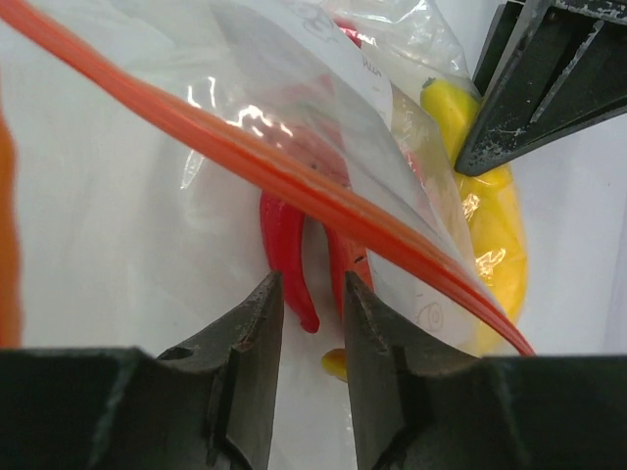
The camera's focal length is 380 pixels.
Between point (260, 259) and point (52, 285), how far is it?
1: 0.142m 2: 0.088m
2
Which sits closer to the camera, point (52, 285) or point (511, 125), in this frame?
1: point (511, 125) 2: point (52, 285)
2
Distance of point (150, 348) from the lens?
1: 0.097m 2: 0.057m 3: 0.166m 4: 0.034m
3
